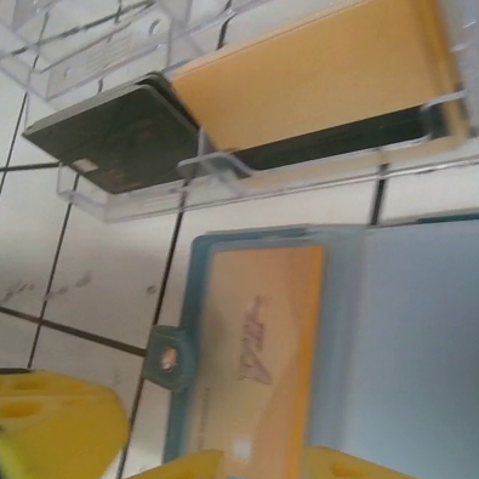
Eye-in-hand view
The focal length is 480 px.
Query: Which sideways direction is toward the orange card at [314, 73] for the gripper, left or right?
Result: Right.
Query: Is the dark card at [114, 135] within the 20 cm mark from the gripper's fingertips when measured in a straight line? Answer yes or no.
Result: Yes.
